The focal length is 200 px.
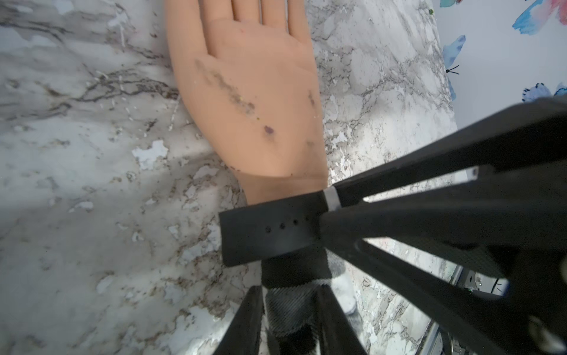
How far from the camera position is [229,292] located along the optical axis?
11.8 cm

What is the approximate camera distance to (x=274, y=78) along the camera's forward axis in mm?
109

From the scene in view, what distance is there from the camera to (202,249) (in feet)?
0.368

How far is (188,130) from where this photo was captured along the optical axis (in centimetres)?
11.4

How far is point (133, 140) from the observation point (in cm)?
9.9

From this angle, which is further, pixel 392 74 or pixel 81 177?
pixel 392 74

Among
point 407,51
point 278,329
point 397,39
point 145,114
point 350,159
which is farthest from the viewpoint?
point 407,51

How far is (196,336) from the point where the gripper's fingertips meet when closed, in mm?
56

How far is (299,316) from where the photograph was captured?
85 millimetres

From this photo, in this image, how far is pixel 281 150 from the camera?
0.341ft

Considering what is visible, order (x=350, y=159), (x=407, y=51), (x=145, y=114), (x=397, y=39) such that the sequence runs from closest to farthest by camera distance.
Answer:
(x=145, y=114) → (x=350, y=159) → (x=397, y=39) → (x=407, y=51)

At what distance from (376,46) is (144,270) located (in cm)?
33.3

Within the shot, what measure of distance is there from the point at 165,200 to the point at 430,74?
1.669 feet

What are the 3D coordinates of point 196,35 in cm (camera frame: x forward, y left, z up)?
(8.8, 4.0, 6.1)

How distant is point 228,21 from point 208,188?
85 millimetres

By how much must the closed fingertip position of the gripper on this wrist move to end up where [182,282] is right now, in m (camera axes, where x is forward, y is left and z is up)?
(0.009, 0.055, 0.000)

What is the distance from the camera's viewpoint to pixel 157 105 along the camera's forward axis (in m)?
0.106

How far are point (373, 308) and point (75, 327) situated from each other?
22.3 centimetres

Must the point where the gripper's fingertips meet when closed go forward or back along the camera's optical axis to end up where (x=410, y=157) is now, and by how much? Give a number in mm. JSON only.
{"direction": "back", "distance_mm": 25}

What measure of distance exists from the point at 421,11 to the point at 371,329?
548 mm

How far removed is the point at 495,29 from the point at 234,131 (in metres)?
0.680

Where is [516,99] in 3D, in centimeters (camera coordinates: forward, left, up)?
(45.6, -52.9, 17.7)

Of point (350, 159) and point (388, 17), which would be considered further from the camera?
point (388, 17)

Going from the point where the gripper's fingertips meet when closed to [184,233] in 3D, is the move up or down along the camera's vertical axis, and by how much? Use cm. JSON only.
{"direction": "up", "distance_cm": 2.4}

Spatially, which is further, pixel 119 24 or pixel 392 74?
pixel 392 74

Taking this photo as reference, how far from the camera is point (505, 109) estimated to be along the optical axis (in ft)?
0.215

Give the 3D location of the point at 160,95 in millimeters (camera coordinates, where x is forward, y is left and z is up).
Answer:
(108, 68, 43)
